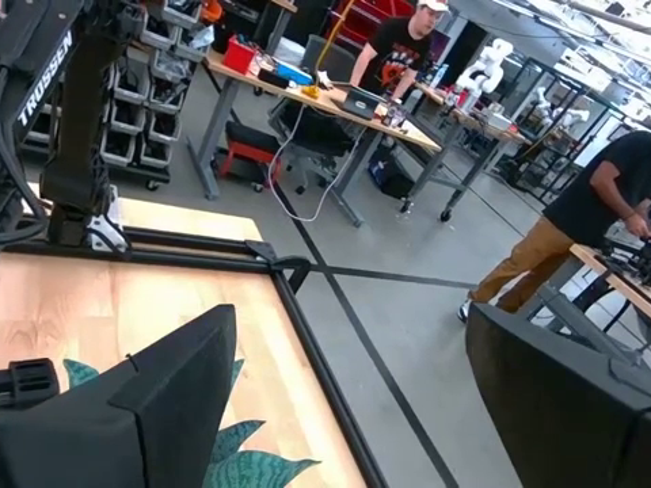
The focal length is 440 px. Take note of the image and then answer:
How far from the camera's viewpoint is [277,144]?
3.16 metres

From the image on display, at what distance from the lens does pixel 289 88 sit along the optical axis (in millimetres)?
2527

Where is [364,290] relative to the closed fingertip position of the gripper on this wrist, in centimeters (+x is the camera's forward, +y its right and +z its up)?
(263.7, 23.1, -27.1)

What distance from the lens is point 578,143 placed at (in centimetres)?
498.1

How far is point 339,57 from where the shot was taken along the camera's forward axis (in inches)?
121.87

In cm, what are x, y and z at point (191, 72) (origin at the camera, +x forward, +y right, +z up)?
(231.3, -71.2, 91.3)

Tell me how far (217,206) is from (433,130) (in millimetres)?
2104

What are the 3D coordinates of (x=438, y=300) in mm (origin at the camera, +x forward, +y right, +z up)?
(3104, 787, -393)

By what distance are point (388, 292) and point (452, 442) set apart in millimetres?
1038

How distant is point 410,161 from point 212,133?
234.4cm

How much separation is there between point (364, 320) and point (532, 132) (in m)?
3.81

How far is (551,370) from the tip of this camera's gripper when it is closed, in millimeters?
47

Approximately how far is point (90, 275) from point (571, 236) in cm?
256.1

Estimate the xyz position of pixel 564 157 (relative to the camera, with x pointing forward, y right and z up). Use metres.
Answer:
(5.073, 2.705, 0.974)

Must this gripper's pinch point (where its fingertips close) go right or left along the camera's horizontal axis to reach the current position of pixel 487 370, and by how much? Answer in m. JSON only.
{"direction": "right", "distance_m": 0.029}

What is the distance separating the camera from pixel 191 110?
356.6 centimetres

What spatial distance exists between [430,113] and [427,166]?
54.6 centimetres

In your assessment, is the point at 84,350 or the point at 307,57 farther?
the point at 307,57

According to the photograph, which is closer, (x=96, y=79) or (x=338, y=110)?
(x=96, y=79)

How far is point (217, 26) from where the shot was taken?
2300 mm

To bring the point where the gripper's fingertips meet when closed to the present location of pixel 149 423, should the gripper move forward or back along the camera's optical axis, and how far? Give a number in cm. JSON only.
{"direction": "back", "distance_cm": 4.8}

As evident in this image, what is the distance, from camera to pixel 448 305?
309.5cm

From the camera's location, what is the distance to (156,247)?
760 mm

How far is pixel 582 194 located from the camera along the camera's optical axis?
2.45 metres

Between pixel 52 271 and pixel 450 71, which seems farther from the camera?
pixel 450 71

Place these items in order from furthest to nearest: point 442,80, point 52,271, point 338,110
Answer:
point 442,80, point 338,110, point 52,271

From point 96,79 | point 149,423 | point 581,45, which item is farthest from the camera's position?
point 581,45
